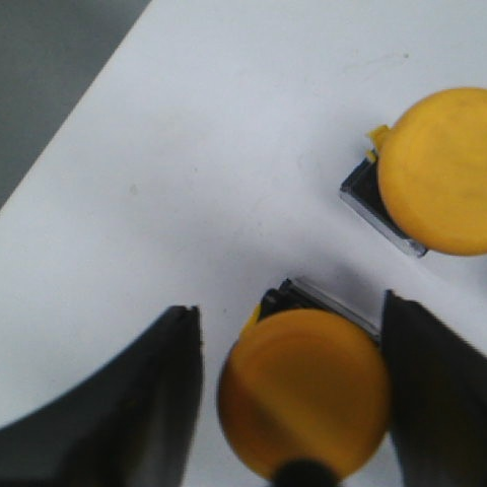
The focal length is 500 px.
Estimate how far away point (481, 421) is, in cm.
7.3
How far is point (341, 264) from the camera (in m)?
0.185
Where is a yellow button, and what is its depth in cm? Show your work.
Location: (465, 161)
Opposite edges: (458, 88), (471, 254)
Size in the image = sqrt((471 - 458)^2 + (254 - 88)^2) = 167 px
Real size: about 3.7 cm
Distance = focal length * real size / size in the image = 500 * 3.7 / 167 = 11.1 cm
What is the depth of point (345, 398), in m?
0.106
